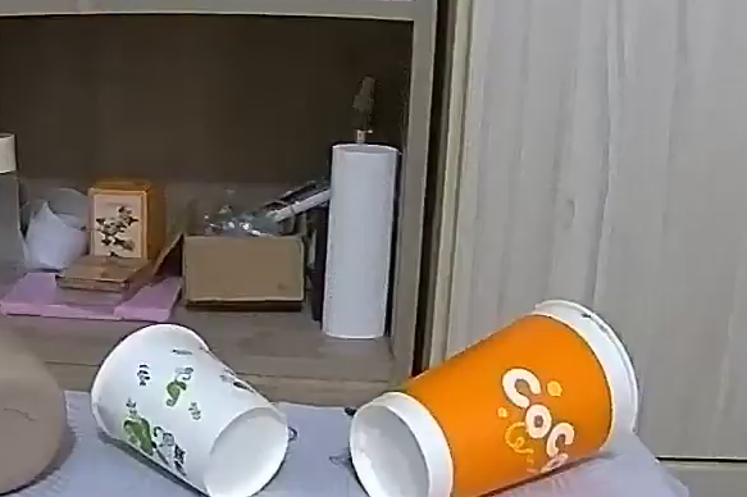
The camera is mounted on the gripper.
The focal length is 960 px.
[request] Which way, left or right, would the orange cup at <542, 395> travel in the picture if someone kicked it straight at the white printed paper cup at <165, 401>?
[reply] Left.
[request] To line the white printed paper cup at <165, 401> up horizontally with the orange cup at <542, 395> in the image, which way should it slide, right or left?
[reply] Right.
